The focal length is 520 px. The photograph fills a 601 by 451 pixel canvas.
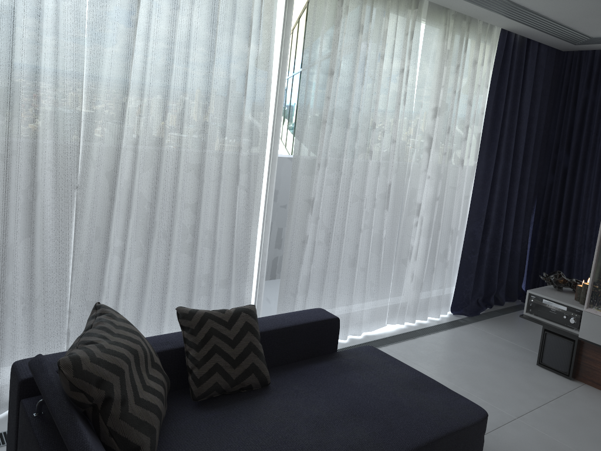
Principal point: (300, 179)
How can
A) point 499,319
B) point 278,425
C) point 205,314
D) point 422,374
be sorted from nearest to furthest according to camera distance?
point 278,425, point 205,314, point 422,374, point 499,319

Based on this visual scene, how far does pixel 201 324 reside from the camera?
91.7 inches

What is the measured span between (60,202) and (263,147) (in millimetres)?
1211

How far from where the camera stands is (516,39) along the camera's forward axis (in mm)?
4631

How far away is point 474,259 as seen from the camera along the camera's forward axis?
4718 mm

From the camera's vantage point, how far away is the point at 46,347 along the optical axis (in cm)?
261

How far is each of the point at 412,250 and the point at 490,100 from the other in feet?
5.00

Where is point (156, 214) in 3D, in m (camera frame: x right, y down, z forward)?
(-0.79, 0.19, 2.84)

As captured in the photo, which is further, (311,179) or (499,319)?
(499,319)

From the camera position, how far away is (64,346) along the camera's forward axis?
2.66 metres

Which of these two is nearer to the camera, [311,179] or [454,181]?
[311,179]

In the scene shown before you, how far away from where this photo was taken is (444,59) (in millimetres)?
4026

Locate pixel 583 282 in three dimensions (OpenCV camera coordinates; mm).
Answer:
(2057, 747, 3765)

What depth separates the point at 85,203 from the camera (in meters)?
2.62

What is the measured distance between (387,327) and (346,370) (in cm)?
160

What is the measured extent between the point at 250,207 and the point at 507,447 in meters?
1.93

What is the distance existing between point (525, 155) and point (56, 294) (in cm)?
427

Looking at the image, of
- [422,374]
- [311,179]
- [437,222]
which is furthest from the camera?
[437,222]

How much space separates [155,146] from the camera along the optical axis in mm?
2776

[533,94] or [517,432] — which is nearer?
[517,432]

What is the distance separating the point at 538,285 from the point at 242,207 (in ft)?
11.9

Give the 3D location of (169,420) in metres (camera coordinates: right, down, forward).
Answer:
(-0.52, 0.97, 2.08)

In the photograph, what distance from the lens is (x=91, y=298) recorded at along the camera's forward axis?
8.85 feet
